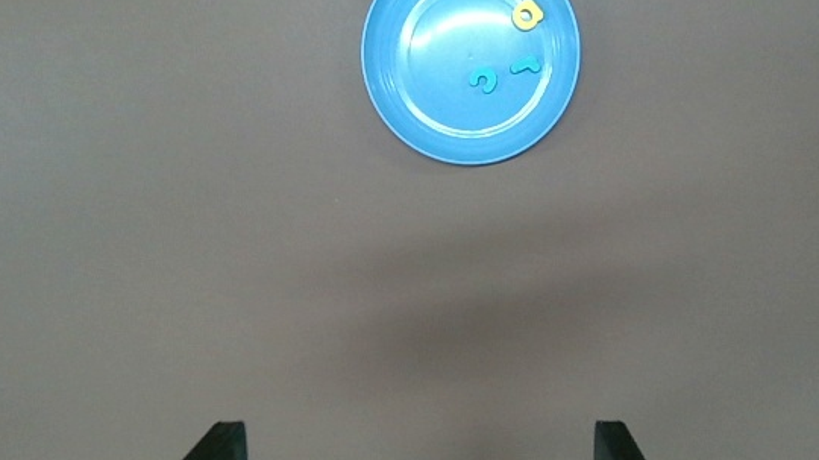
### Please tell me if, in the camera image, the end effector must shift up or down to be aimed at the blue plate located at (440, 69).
up

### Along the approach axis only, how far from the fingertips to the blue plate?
39.9 cm

